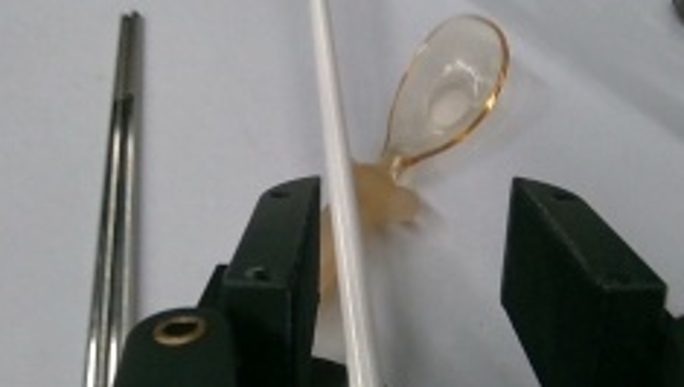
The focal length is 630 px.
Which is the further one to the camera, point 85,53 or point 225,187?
point 85,53

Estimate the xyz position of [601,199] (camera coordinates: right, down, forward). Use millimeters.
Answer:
(64, 1, 154)

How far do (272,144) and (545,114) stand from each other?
0.077m

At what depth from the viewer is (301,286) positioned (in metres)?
0.079

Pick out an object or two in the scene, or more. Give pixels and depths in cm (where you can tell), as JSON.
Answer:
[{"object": "long white chopstick", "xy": [324, 94]}, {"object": "amber plastic spoon", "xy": [449, 100], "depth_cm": 17.7}]

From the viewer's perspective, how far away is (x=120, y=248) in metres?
0.175

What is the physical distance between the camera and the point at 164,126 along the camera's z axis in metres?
0.195

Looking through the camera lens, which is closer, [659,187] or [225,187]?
[659,187]

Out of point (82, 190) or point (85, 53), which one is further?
point (85, 53)

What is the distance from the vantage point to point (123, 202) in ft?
0.599

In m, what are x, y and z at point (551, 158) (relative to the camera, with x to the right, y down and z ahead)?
(0.054, -0.009, 0.162)

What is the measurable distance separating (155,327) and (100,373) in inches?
3.93

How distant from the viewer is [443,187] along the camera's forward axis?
16.4 cm

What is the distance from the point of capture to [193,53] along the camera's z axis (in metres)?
0.209

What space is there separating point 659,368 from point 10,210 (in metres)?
0.181

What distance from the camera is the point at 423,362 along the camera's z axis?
0.143 meters

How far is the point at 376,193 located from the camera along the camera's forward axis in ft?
0.511
